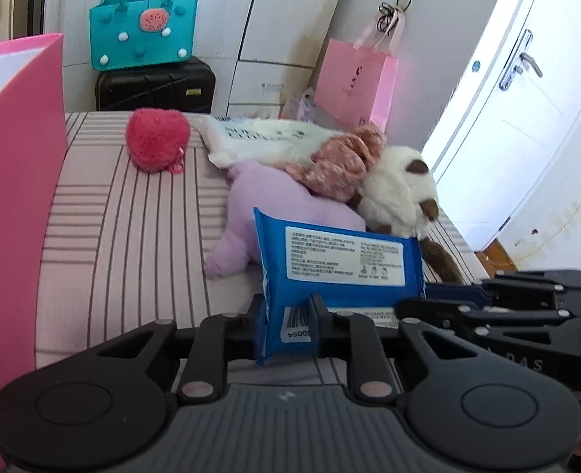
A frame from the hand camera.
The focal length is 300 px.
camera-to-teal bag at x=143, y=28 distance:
0.570 m
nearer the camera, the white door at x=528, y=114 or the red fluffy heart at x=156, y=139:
the red fluffy heart
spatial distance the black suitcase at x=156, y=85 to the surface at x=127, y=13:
0.230 m
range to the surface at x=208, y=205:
0.225 m
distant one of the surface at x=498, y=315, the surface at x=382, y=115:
the surface at x=382, y=115
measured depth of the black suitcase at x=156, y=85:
0.691 m
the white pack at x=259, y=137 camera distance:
0.265 m
